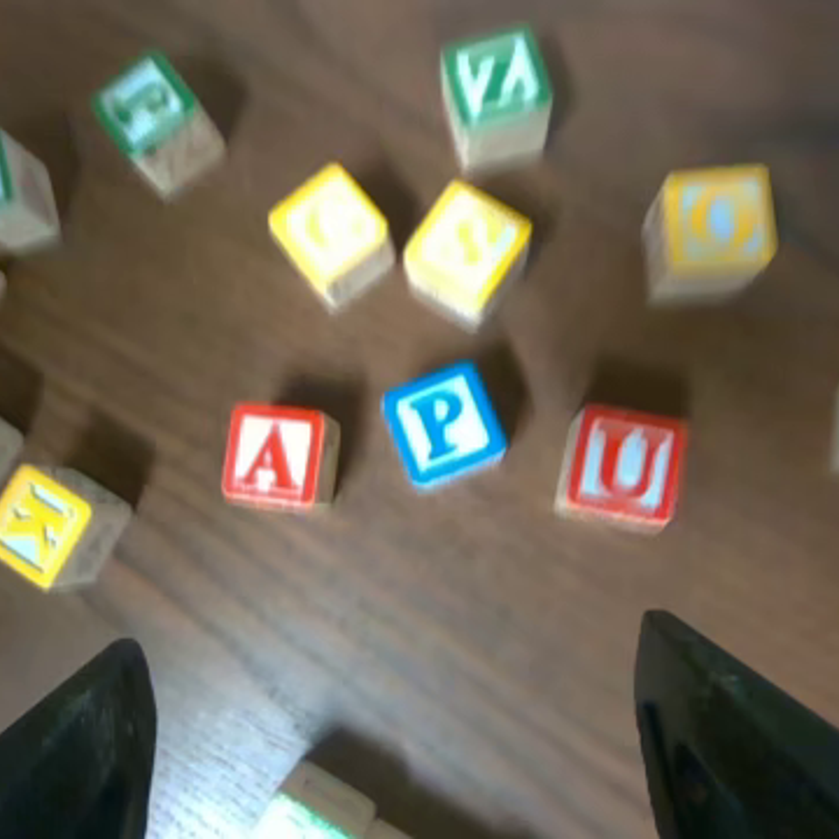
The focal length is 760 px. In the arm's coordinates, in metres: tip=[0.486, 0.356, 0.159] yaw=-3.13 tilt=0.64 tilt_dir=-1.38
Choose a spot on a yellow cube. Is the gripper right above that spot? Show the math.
Yellow cube: at (329, 229)
Where the gripper would land: (437, 618)
Error right in the picture ≈ -0.032 m
Error up in the picture ≈ 0.121 m
Picture right, in the arm's axes = (cos(yaw), sin(yaw)) = (cos(-3.13), sin(-3.13)) = (-1.000, -0.012)
Picture up, in the arm's axes = (-sin(yaw), cos(yaw)) = (0.012, -1.000)
Move = error right * picture right + error up * picture up = -0.032 * (-1.000, -0.012) + 0.121 * (0.012, -1.000) = (0.033, -0.121) m
Goal = tip + move = (0.486, 0.356) + (0.033, -0.121) = (0.519, 0.235) m
Length of the move = sqrt(0.033^2 + (-0.121)^2) = 0.125 m
Lined up (within 0.02 m)? 0.125 >= 0.02, so no
